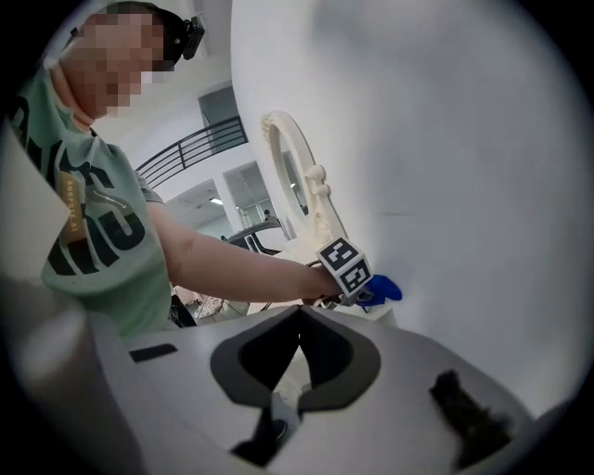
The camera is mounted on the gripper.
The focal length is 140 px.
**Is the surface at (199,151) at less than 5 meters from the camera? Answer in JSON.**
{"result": true}

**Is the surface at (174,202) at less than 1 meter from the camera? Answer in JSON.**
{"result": false}

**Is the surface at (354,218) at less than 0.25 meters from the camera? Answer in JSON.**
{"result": false}

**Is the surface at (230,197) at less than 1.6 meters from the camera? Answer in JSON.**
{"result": false}

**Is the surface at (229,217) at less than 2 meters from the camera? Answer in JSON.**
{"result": false}

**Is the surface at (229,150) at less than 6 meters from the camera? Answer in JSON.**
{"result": true}

